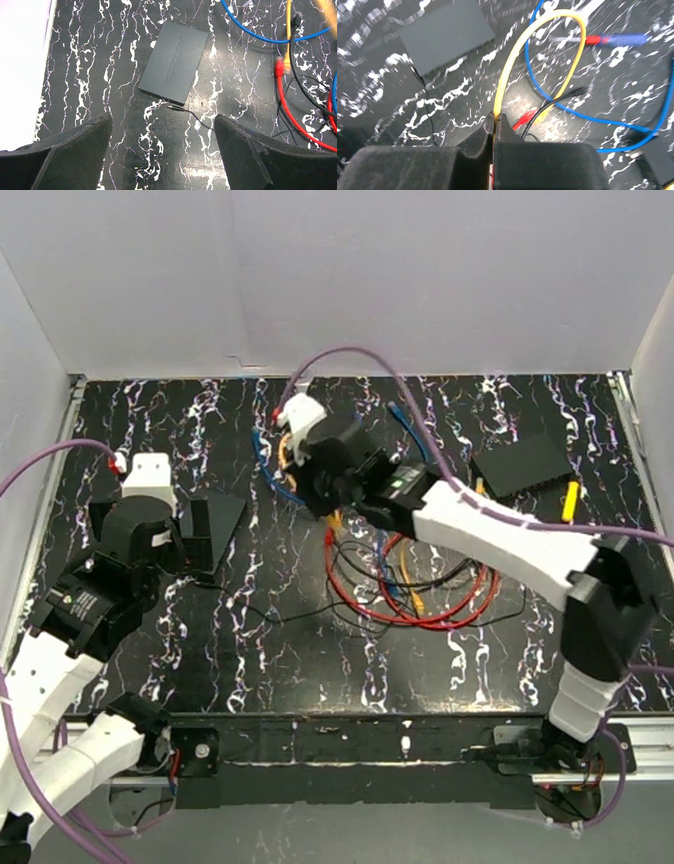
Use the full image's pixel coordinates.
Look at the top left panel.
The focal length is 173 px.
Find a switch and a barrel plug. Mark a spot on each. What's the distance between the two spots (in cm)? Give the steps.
Switch: at (174, 61), depth ≈ 35.0 cm
Barrel plug: at (175, 108), depth ≈ 35.7 cm
Difference in the image plane ≈ 9.7 cm
Depth difference = 35.7 − 35.0 = 0.7 cm
Total distance = √(difference in the image plane² + depth difference²) = √(9.7² + 0.7²) = 9.7 cm
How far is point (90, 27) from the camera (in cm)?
40.5
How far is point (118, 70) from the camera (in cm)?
38.3
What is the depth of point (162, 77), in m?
0.35
